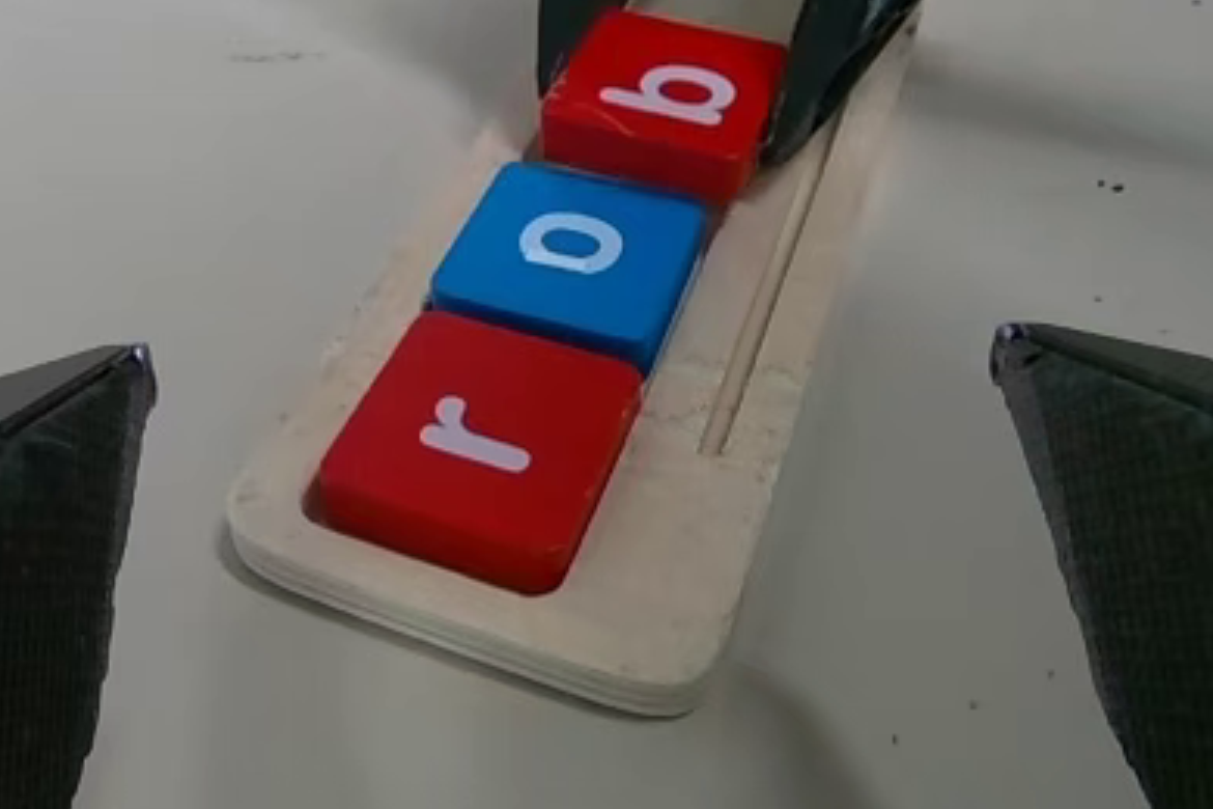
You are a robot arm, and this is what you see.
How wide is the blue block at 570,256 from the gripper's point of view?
roughly 0.028 m
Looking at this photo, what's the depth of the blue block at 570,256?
roughly 0.149 m
